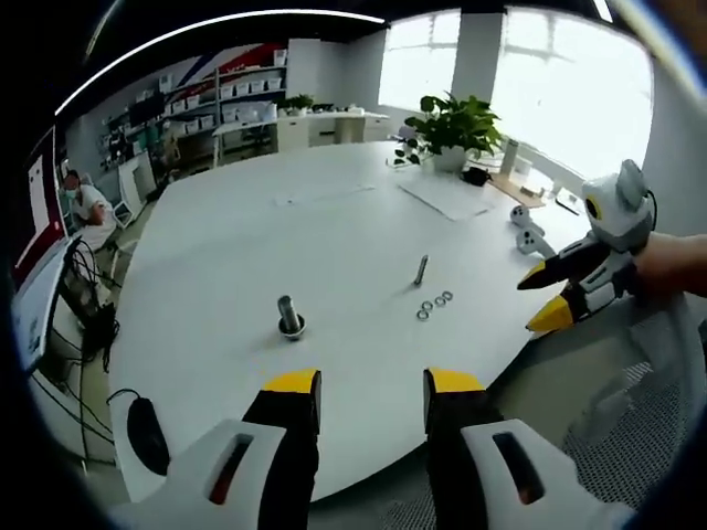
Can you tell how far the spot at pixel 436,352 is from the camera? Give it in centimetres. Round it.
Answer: ~29 centimetres
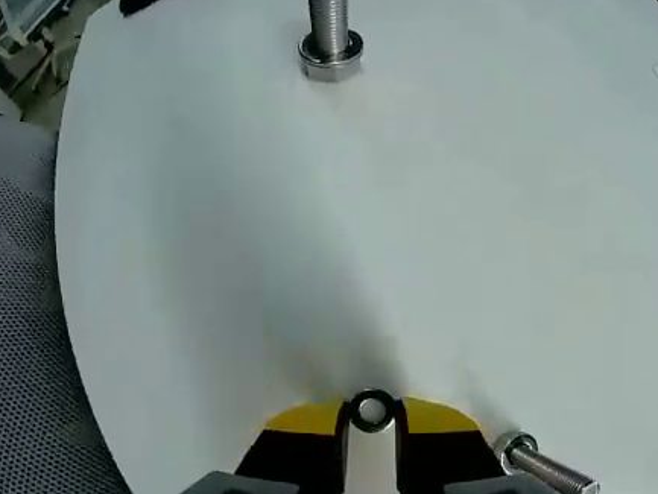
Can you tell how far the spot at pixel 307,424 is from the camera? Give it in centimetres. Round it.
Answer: ~8 centimetres
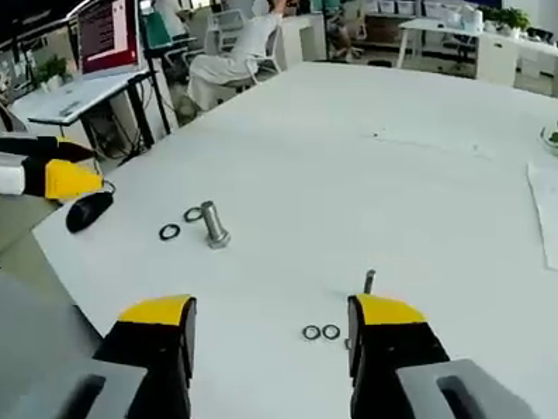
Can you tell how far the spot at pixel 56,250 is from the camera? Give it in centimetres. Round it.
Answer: ~41 centimetres
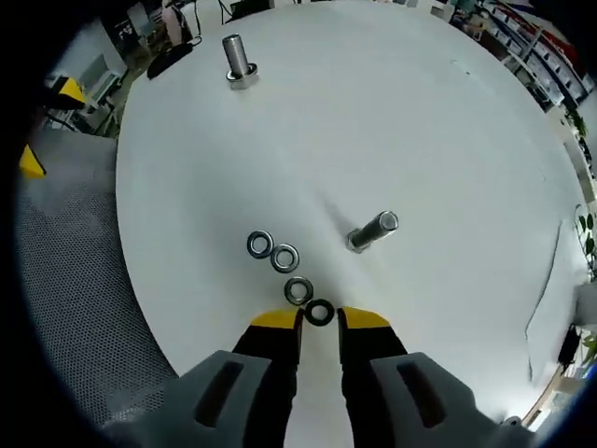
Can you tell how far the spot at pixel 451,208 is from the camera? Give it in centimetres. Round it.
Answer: ~14 centimetres
